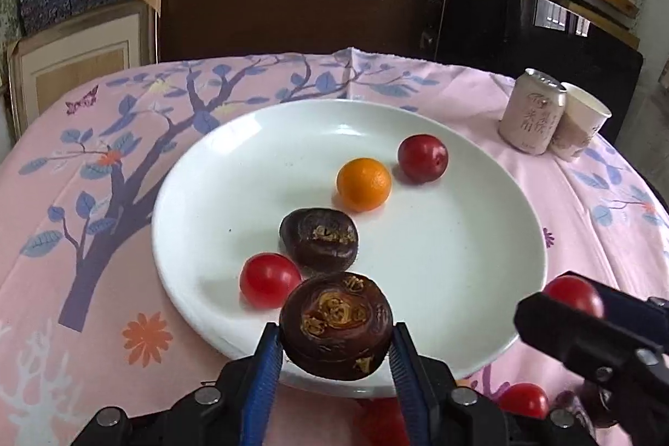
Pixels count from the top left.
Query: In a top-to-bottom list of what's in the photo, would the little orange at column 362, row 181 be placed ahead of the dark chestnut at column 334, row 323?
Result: Yes.
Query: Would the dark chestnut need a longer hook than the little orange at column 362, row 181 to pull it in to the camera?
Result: No.
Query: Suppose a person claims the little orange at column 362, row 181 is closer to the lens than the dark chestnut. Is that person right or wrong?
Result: Wrong.
